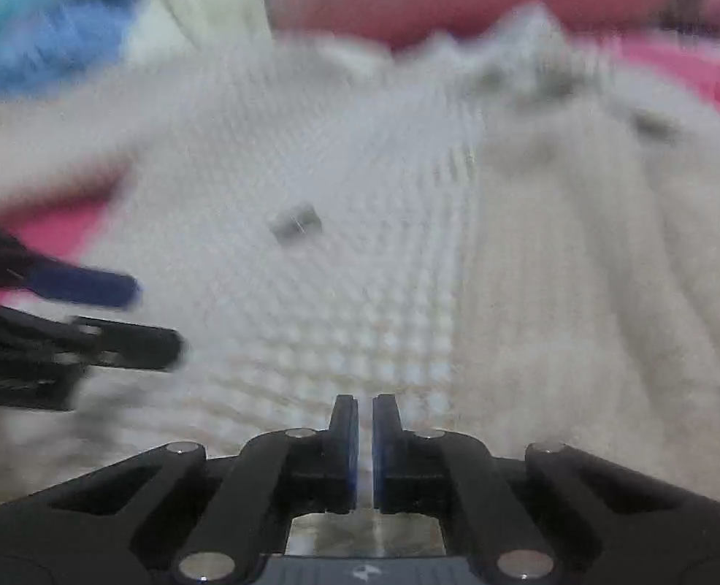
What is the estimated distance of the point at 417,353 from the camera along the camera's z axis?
0.207 meters

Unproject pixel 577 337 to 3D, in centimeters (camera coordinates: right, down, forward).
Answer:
(7.5, 1.6, 18.0)

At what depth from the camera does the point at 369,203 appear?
32.6 cm

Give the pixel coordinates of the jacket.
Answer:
(591, 289)

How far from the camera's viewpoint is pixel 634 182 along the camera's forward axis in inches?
8.30

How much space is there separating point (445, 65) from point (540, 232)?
1.181 feet

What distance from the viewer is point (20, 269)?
0.730 feet

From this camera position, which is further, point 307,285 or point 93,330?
point 307,285

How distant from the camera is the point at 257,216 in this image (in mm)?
345

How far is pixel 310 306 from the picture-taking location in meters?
0.248

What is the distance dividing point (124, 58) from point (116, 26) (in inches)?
2.45

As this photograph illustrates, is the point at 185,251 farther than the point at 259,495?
Yes

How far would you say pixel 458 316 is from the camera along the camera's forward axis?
0.220 meters

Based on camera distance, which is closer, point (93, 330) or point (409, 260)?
point (93, 330)

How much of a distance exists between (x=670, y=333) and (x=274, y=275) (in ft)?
0.623

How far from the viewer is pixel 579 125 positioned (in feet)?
0.889

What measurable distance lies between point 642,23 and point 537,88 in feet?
1.182

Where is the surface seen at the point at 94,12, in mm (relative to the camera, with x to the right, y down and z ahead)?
(-339, -353, 571)
